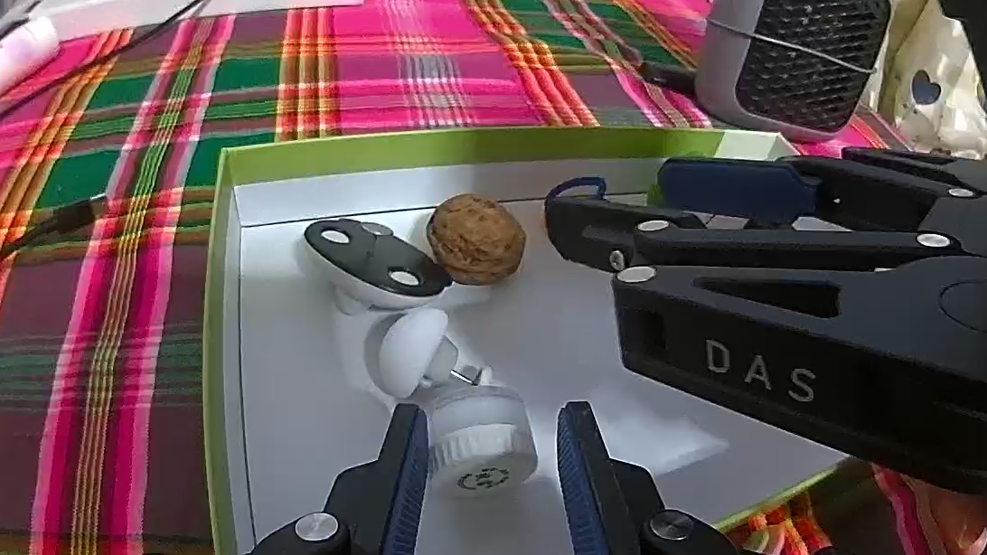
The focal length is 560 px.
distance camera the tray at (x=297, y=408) The tray at (x=297, y=408) sits about 14.6 cm away.
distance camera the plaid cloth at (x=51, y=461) The plaid cloth at (x=51, y=461) sits about 11.8 cm away.
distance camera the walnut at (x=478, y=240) The walnut at (x=478, y=240) sits about 17.1 cm away.
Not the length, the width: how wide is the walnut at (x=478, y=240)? Something like 2.6 cm.
